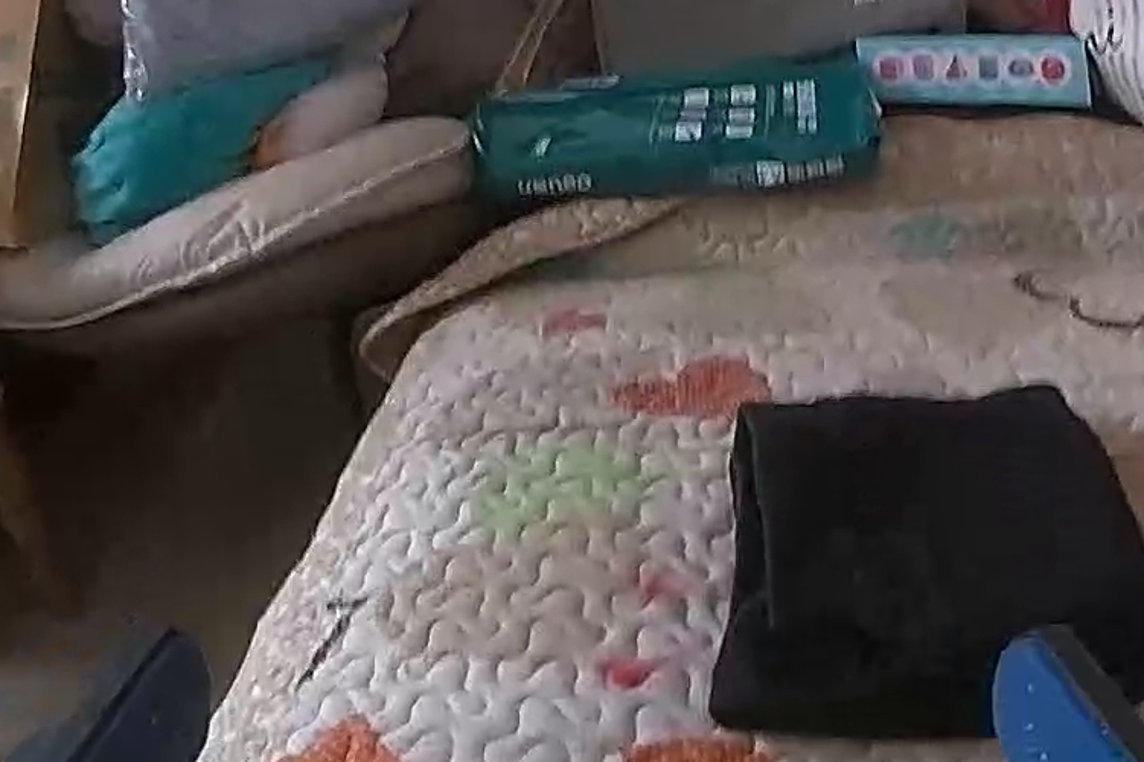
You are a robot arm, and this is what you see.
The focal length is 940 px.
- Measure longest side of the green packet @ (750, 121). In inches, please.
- 13 in end to end.
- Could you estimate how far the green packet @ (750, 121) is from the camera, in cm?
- Estimated at 72 cm.
